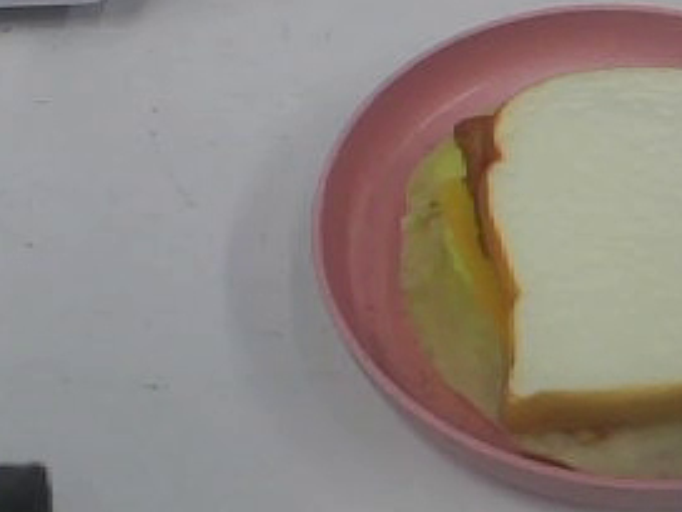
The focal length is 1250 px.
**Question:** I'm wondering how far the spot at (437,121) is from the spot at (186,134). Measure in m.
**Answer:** Roughly 0.101 m

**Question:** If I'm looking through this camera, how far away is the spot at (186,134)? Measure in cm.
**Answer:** Roughly 49.9 cm

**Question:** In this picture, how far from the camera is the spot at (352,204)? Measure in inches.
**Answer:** Roughly 17.6 in

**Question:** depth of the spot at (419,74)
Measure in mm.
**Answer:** Roughly 470 mm

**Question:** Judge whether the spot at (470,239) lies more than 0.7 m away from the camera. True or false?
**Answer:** False

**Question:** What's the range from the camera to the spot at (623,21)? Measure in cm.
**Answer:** Roughly 47.7 cm

